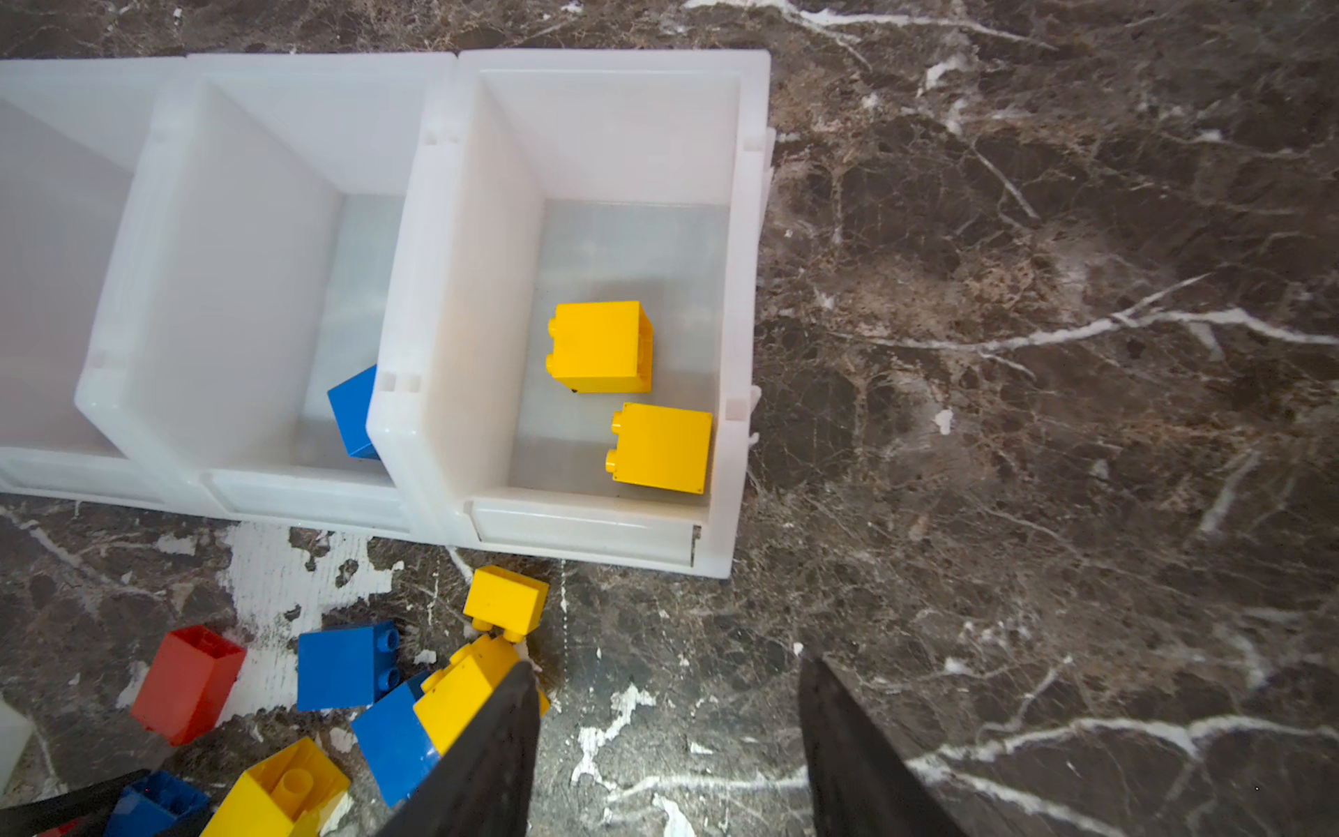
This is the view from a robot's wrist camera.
Edge to edge, the small solid-blue studded plastic brick @ (346,658) spans 4 centimetres.
Measured point to point, the yellow brick @ (657,457) and the yellow lego @ (286,794) are 21 centimetres apart.
